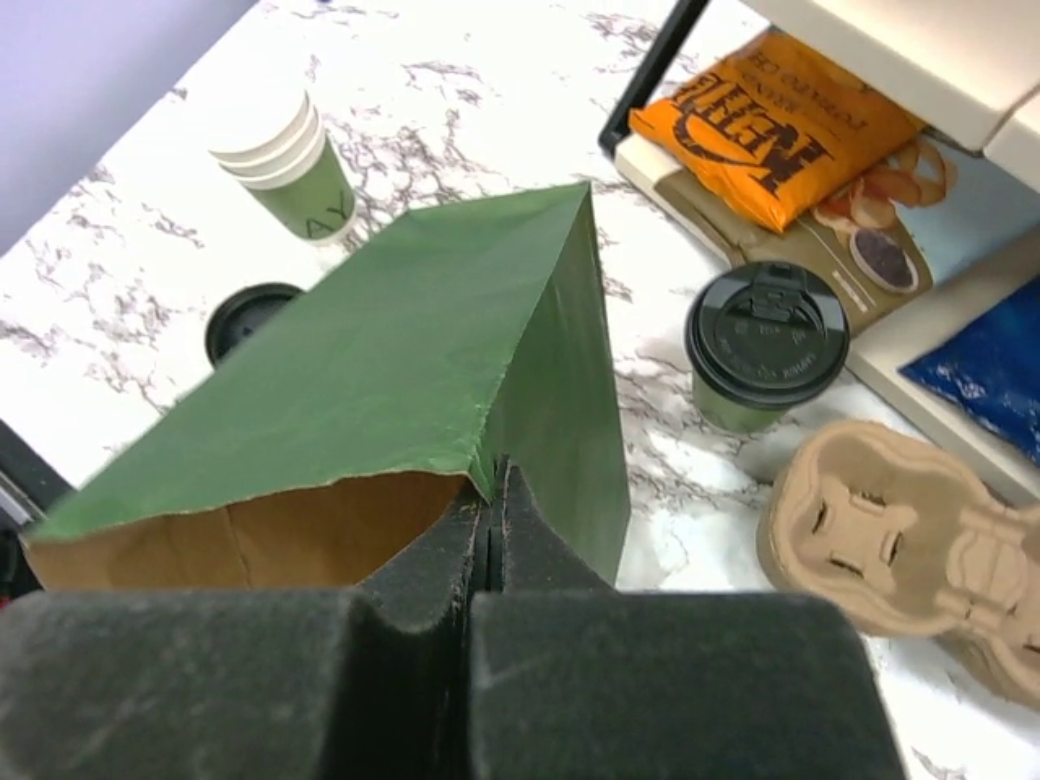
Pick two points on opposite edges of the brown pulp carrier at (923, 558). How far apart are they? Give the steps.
Real size ≈ 10.2 cm
Edge pixels: (888, 635), (966, 467)
Apparent size = √((966 - 888)² + (635 - 467)²) = 185 px
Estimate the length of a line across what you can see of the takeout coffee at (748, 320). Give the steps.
Real size ≈ 8.5 cm
Edge pixels: (721, 275), (799, 404)
Apparent size = √((799 - 721)² + (404 - 275)²) = 151 px
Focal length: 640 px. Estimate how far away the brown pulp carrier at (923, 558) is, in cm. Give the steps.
Distance = focal length × real size / apparent size = 640 × 10.2 / 185 = 35.3 cm
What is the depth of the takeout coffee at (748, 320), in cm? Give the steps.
Distance = focal length × real size / apparent size = 640 × 8.5 / 151 = 36.0 cm
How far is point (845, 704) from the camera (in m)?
0.03
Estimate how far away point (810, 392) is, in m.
0.35
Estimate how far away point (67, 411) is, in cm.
54.5
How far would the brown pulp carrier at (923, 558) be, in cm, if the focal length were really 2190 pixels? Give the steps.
Distance = focal length × real size / apparent size = 2190 × 10.2 / 185 = 120.7 cm
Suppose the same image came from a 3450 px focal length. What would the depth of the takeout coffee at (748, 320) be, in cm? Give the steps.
Distance = focal length × real size / apparent size = 3450 × 8.5 / 151 = 194.2 cm
